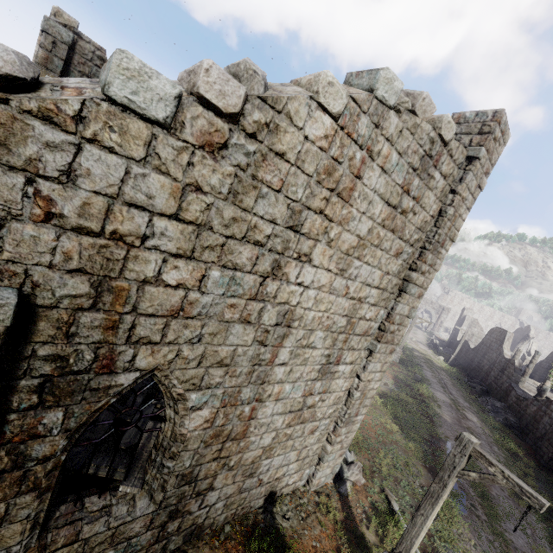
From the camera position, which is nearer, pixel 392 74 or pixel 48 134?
pixel 48 134

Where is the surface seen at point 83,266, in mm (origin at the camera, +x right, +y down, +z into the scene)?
(-2252, -116, 3225)

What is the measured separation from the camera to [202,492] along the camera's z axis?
6.21 metres

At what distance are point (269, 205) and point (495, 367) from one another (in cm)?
3457

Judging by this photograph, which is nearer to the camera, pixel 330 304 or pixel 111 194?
pixel 111 194

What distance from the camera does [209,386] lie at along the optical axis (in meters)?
5.21

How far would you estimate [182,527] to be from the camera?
6.22 meters

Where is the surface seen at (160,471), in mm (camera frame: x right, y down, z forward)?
(-2264, 3796, 5387)

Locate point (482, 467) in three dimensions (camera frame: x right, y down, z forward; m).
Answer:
(10.51, 9.76, 14.10)

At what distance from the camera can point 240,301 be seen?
4883 millimetres

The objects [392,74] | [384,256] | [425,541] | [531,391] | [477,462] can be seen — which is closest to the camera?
[392,74]

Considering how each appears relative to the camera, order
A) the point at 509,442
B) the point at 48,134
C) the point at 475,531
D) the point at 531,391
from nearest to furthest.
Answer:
the point at 48,134 → the point at 475,531 → the point at 509,442 → the point at 531,391

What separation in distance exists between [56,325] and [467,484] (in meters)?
16.6

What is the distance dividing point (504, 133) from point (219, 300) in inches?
354

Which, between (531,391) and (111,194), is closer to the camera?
(111,194)

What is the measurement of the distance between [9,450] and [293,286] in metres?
4.69

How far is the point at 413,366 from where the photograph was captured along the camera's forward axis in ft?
88.0

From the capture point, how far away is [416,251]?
7961 mm

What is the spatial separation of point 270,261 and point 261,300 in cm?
77

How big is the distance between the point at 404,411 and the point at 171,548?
1483cm

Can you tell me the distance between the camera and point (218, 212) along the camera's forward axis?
397 cm

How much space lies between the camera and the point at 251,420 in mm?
6305

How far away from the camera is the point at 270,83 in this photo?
4.40 metres
